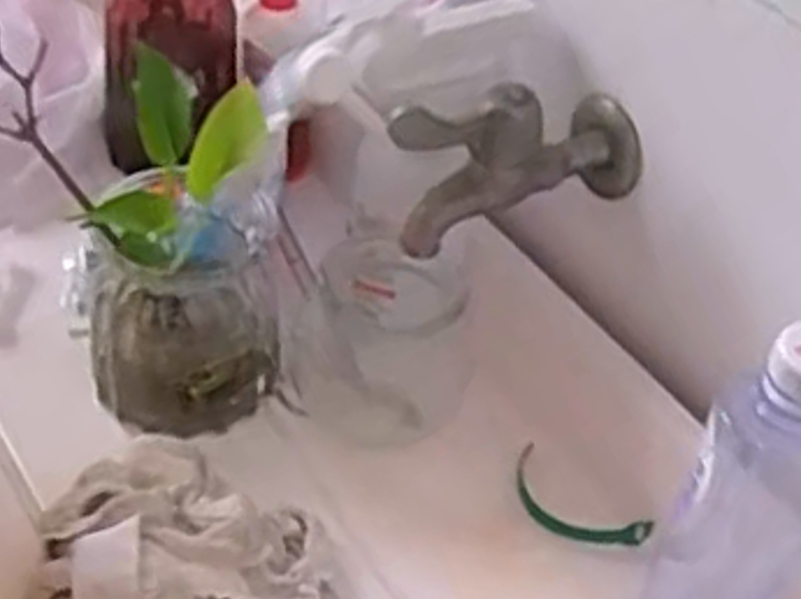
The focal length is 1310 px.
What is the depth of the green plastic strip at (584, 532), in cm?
64.1
